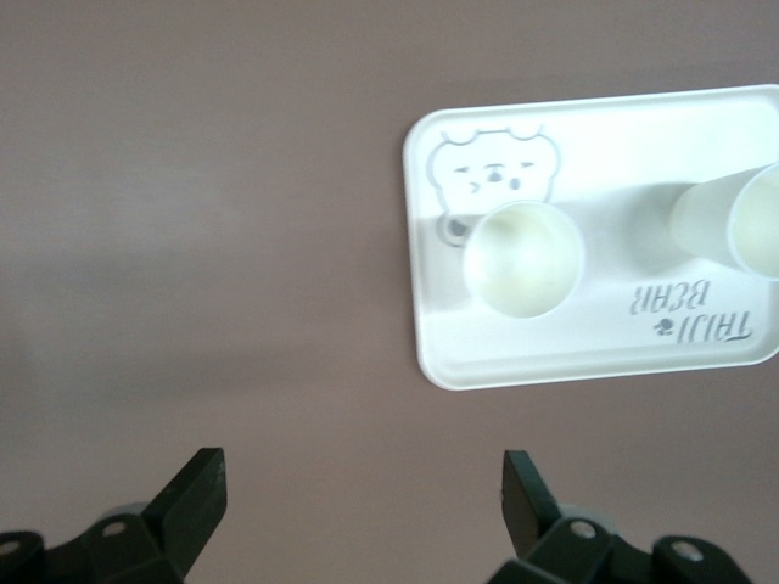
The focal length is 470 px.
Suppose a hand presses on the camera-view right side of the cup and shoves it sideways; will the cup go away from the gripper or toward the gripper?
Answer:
toward the gripper
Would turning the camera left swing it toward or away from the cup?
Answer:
away from
